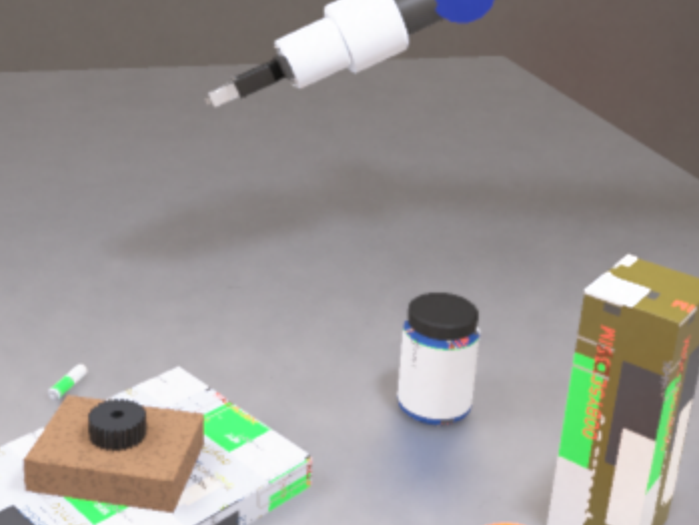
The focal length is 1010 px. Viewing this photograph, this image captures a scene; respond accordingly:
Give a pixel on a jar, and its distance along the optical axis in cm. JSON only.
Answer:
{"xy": [439, 357], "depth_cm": 82.8}

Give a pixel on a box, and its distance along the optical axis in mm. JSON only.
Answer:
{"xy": [629, 407], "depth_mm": 679}

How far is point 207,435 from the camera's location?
78.9 cm

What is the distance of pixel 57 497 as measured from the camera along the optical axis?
0.72m

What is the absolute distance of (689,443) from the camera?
0.86 m

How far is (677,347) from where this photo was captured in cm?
65.0

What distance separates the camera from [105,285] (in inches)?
41.25

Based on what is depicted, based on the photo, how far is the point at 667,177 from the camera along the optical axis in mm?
1413

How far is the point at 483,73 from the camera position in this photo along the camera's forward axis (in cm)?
184.0

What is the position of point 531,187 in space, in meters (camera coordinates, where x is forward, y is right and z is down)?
(1.353, 0.242, -0.101)

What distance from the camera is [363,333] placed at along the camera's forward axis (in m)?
0.99

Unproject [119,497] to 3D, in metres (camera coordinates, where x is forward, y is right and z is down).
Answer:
(0.709, -0.160, 0.162)
